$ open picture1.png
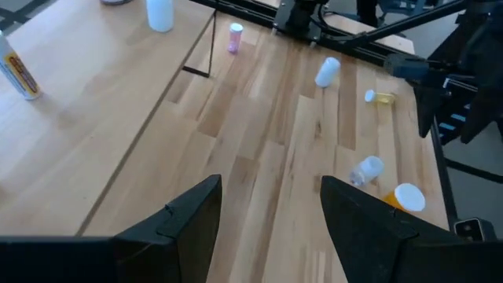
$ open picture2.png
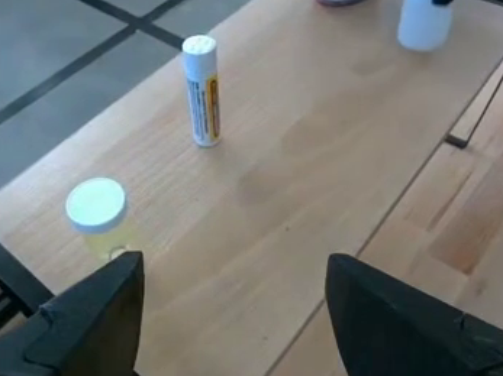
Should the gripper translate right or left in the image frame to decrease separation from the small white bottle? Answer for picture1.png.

Right.

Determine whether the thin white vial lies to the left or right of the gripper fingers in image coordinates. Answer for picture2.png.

Left.

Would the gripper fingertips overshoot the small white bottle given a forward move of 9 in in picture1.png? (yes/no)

No.

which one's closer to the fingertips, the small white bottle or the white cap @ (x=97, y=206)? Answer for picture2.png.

The white cap.

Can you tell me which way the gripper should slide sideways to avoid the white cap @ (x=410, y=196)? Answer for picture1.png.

Left.

